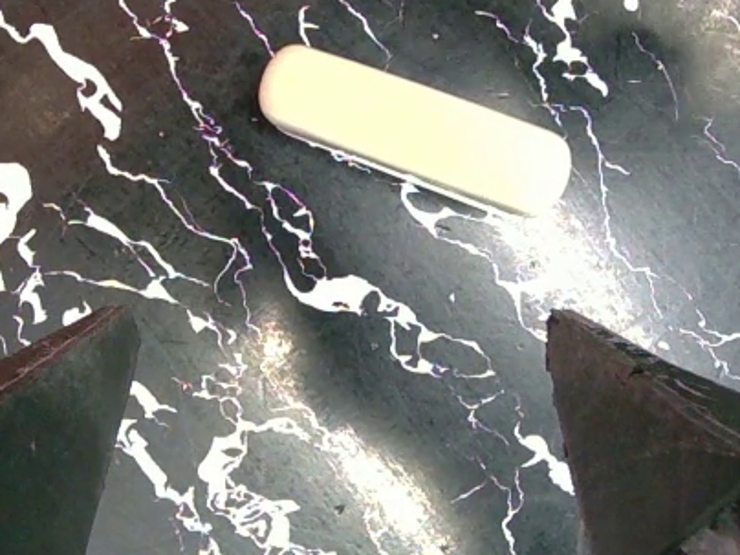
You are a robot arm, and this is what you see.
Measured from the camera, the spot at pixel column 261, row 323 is 0.28 m away.
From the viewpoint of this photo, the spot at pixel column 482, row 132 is 0.22 m away.
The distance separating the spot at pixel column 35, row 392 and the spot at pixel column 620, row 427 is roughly 0.09 m.
